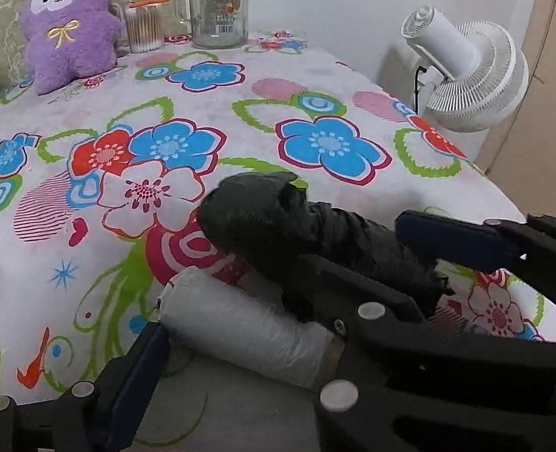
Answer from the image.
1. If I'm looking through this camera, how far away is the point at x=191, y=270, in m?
0.118
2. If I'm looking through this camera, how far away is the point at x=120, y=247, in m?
0.145
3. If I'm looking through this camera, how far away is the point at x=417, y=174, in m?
0.204
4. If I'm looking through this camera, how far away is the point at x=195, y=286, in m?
0.111
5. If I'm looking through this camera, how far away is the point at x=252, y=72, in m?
0.307
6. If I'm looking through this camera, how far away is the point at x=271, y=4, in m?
0.465
